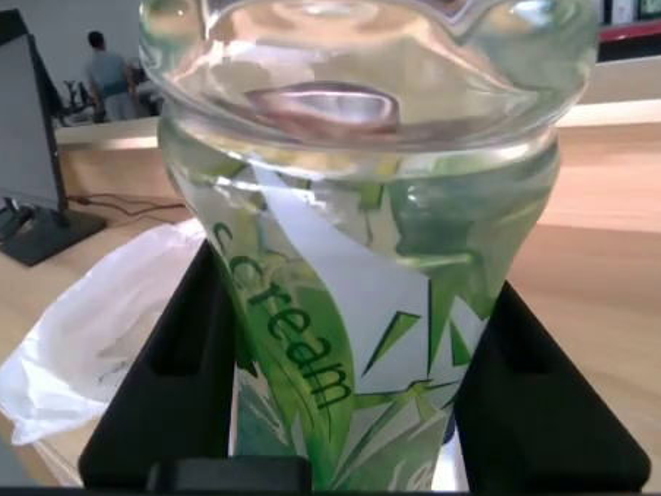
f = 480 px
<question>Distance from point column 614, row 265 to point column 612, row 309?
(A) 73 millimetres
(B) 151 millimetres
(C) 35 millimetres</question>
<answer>(A) 73 millimetres</answer>
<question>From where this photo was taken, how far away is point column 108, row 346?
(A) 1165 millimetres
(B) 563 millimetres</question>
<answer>(B) 563 millimetres</answer>
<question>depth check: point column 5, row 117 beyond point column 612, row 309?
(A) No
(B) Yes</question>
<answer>(B) Yes</answer>
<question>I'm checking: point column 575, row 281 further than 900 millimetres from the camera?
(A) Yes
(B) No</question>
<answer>(B) No</answer>
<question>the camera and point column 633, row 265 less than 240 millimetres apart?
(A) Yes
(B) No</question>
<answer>(B) No</answer>
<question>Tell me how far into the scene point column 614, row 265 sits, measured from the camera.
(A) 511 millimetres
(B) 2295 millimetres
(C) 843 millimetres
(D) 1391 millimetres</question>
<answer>(A) 511 millimetres</answer>
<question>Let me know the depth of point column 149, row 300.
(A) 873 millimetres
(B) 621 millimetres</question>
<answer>(B) 621 millimetres</answer>
